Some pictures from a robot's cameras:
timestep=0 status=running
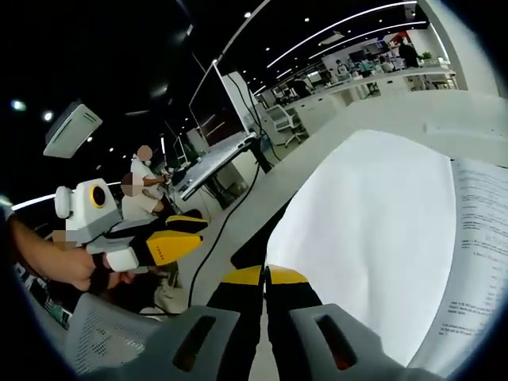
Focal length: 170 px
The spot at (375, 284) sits 11.3 centimetres from the camera.
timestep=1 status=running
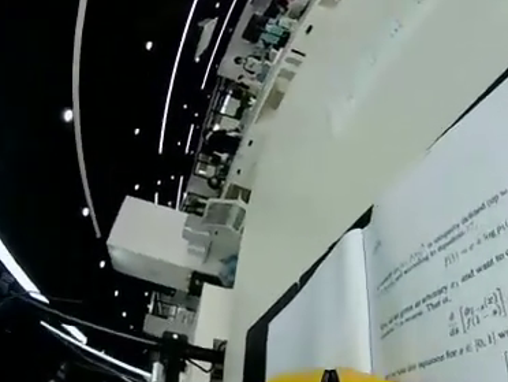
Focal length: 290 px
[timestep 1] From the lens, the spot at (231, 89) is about 563.0 centimetres away.
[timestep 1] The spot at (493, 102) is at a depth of 7.4 centimetres.
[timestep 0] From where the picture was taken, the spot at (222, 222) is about 41.8 centimetres away.
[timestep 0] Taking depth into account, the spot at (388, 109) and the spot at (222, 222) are 69.9 centimetres apart.
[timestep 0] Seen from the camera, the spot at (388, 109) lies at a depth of 43.6 centimetres.
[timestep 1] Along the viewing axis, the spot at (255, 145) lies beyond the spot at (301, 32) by 63.5 centimetres.
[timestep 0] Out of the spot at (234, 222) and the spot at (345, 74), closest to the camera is the spot at (234, 222).
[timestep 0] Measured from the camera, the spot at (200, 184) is 38.1 centimetres away.
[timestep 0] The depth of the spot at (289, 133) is 307.7 centimetres.
